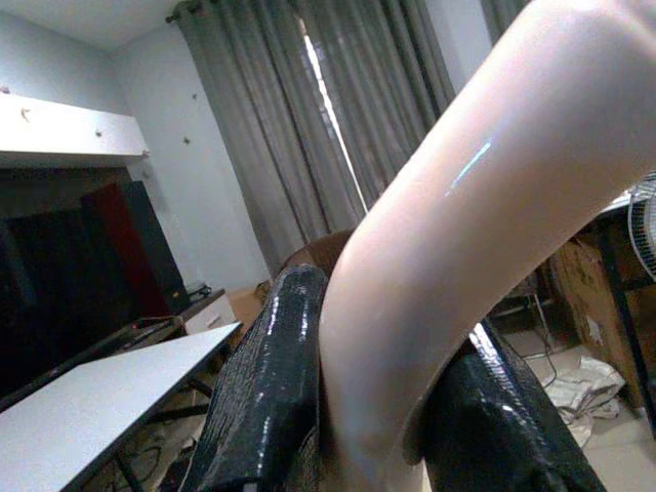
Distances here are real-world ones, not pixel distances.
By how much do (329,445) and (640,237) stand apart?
1.040 meters

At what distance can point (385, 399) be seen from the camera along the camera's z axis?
6.1cm

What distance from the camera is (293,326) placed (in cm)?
6.4

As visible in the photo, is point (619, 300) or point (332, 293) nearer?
point (332, 293)

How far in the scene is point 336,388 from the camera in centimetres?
6.2

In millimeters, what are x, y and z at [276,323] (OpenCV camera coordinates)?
(-8, 12, 65)

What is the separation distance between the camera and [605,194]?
6.6 centimetres

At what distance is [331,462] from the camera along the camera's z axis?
65 millimetres

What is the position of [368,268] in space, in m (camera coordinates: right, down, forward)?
(0.006, 0.004, 0.061)

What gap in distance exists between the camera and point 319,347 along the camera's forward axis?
64mm

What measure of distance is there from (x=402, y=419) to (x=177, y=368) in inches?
40.46

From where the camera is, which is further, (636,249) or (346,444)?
(636,249)

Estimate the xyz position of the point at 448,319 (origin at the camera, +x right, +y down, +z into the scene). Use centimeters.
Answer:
(1.7, 1.1, 5.8)

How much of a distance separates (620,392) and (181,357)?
4.161 feet

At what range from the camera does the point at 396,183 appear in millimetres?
64

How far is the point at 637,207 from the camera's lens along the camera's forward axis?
0.881 meters

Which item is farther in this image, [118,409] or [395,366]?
[118,409]

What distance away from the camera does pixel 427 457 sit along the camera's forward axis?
0.067 m

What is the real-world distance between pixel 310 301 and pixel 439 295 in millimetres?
22

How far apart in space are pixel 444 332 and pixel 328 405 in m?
0.021
